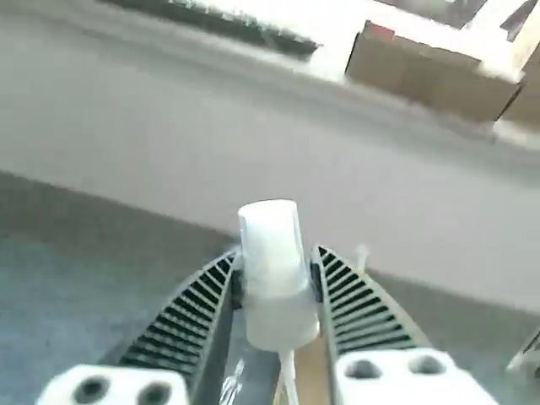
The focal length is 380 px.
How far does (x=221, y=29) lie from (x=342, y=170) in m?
0.24

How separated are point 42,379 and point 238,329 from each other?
19.8 cm

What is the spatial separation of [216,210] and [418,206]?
0.29m

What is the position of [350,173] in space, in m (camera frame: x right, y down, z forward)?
(0.112, -0.039, 0.527)

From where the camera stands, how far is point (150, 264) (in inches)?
19.33

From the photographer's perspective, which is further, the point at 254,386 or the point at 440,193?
the point at 440,193

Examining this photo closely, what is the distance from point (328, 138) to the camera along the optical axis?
0.50 meters

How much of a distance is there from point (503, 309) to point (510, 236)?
13.2cm

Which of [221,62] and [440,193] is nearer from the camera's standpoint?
[221,62]

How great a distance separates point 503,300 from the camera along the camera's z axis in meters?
0.61

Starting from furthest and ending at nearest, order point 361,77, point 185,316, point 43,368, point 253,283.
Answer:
1. point 361,77
2. point 43,368
3. point 253,283
4. point 185,316

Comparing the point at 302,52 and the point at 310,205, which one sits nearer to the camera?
the point at 302,52

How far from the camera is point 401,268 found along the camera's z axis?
0.60m

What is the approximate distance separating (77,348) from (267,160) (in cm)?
31.2

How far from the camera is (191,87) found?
0.48 meters

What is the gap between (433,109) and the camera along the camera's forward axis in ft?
1.47

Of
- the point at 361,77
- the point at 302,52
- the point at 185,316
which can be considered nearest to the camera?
the point at 185,316

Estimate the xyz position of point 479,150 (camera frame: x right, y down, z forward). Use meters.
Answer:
(0.270, -0.065, 0.493)

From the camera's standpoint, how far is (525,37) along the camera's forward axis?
1.650 feet

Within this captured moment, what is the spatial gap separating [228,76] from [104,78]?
0.520 ft

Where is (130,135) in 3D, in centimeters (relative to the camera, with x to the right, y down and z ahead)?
(-18.9, -9.0, 52.0)

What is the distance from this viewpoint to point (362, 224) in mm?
566

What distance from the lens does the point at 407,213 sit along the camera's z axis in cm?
55.1
